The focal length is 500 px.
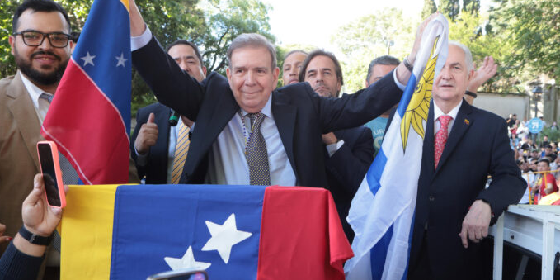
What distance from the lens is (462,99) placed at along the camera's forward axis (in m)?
3.24

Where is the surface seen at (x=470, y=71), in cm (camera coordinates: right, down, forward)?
(127, -46, 332)

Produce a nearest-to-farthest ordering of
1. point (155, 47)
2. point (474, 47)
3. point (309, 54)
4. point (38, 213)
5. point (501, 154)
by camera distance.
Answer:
point (38, 213) < point (155, 47) < point (501, 154) < point (309, 54) < point (474, 47)

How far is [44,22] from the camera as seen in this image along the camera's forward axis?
286 cm

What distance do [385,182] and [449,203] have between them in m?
0.61

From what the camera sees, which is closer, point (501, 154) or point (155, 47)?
point (155, 47)

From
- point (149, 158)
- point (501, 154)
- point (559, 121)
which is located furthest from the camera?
point (559, 121)

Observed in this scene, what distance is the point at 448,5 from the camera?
164 feet

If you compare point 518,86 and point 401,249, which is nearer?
point 401,249

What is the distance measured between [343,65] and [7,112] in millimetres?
42726

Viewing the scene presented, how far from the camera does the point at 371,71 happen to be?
4.45 metres

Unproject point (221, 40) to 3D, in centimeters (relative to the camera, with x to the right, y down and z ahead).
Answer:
(-382, -645, 3242)

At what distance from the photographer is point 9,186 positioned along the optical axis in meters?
2.54

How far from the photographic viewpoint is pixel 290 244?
1939 millimetres

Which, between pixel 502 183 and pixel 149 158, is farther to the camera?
pixel 149 158

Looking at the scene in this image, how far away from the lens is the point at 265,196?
1.95m

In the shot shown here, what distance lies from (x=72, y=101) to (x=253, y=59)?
0.96 m

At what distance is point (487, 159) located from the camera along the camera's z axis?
298cm

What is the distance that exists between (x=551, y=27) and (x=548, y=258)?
18.3 metres

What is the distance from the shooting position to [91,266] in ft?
6.49

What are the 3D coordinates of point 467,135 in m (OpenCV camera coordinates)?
(1.14, -0.03, 3.03)

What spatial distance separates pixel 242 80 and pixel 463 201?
1470 mm

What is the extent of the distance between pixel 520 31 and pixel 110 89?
18663mm
